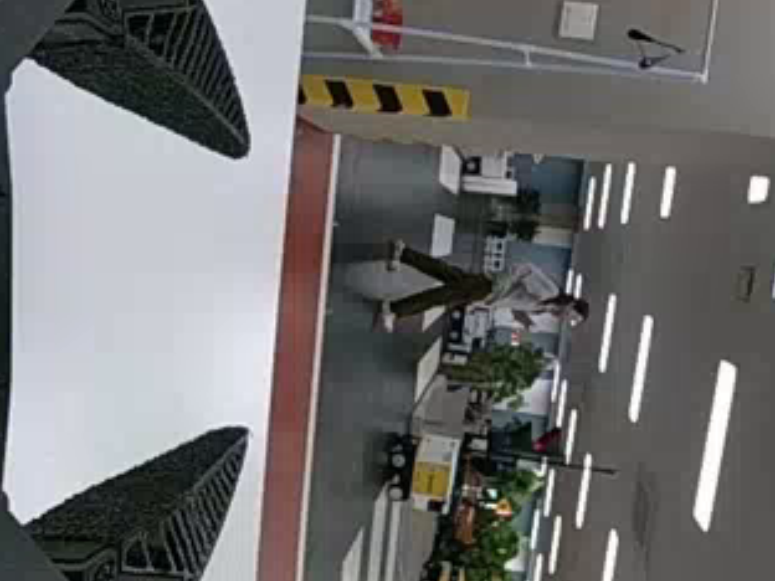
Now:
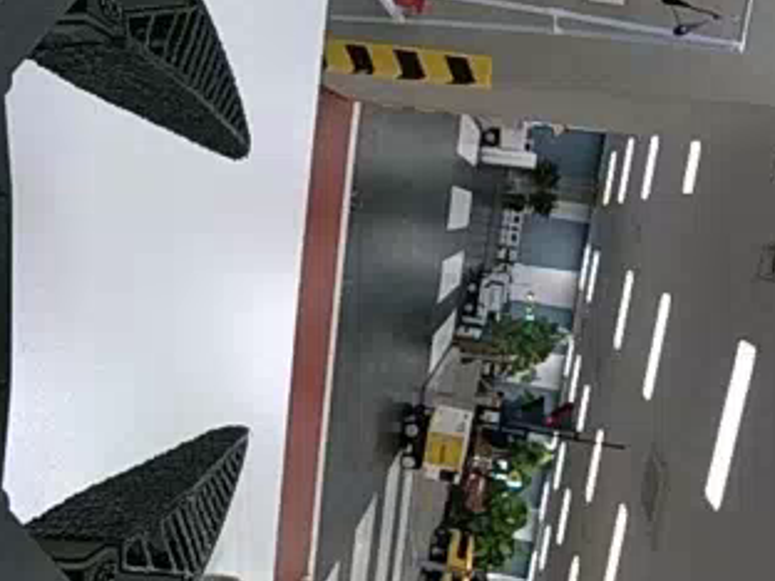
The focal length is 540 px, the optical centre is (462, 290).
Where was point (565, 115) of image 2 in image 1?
[542, 145]
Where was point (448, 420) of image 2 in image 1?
[435, 449]
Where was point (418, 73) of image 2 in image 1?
[396, 106]
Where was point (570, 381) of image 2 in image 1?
[557, 406]
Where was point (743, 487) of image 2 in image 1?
[731, 508]
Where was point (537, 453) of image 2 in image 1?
[527, 480]
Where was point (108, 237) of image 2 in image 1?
[91, 272]
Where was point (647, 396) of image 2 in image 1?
[633, 419]
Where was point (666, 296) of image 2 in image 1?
[649, 319]
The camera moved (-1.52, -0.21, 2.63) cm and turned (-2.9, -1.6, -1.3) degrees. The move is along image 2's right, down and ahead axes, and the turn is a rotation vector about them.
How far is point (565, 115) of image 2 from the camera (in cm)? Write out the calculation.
Same point in image 1: (542, 145)
Lens distortion: small
Without the rotation = (542, 145) rotated by (2.9, 1.6, 1.3) degrees = (562, 117)
Parallax in x = 562 - 565 = -3 px, too small to triangulate
Depth ~ 236.5 cm
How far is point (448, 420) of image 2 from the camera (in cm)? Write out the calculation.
Same point in image 1: (435, 449)
Lens distortion: small
Without the rotation = (435, 449) rotated by (2.9, 1.6, 1.3) degrees = (447, 419)
Parallax in x = 447 - 448 = -1 px, too small to triangulate
Depth ~ 567.6 cm
